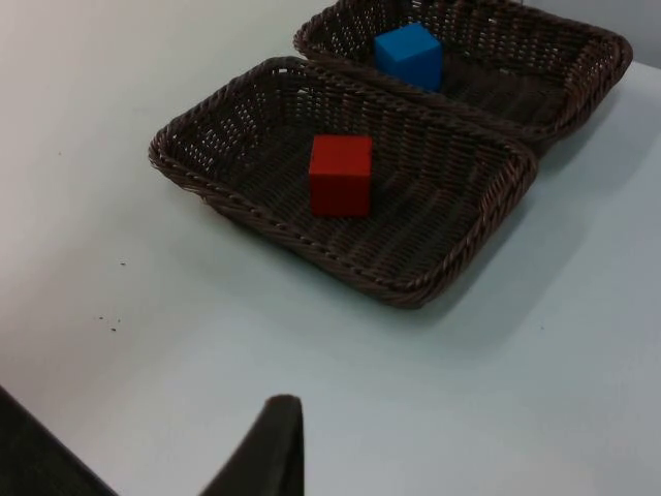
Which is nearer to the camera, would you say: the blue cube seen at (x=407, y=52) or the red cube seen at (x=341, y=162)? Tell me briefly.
The red cube, I think.
